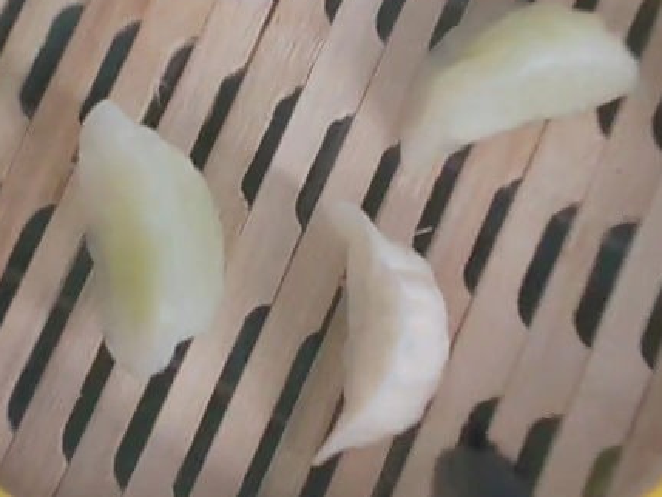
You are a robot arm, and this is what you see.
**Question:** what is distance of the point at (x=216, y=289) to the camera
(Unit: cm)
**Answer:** around 32.0 cm

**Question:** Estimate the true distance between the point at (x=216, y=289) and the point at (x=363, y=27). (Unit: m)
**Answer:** around 0.072 m

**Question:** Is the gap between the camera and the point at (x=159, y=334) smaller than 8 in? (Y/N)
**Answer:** N

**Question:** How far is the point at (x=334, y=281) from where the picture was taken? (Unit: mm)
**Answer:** around 325 mm

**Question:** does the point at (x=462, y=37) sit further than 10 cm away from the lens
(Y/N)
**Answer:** Y

